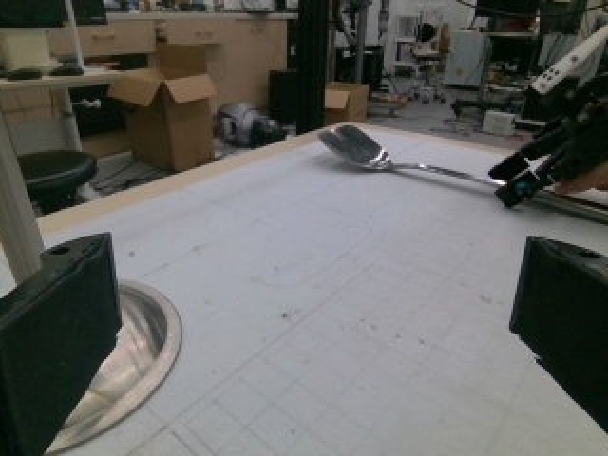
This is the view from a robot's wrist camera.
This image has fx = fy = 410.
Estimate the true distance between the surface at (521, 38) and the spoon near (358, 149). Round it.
approximately 4.2 m
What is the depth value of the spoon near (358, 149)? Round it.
approximately 0.6 m
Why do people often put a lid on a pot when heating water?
A lid keeps heat in, so the water boils faster.
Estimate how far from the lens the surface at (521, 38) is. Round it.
approximately 3.9 m
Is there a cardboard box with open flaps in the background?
Yes, there is.
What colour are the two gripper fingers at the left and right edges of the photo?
The gripper fingers are black.
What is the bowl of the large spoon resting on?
It is resting on the table's surface.
